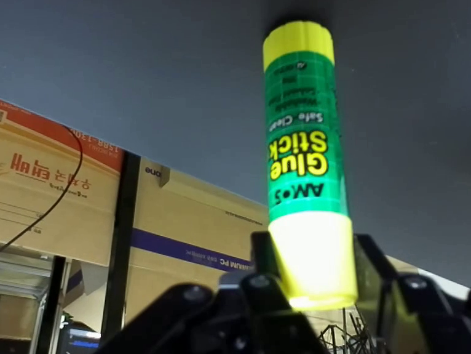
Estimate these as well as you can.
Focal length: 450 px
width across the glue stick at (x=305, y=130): 2.8 cm
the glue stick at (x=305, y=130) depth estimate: 16.6 cm
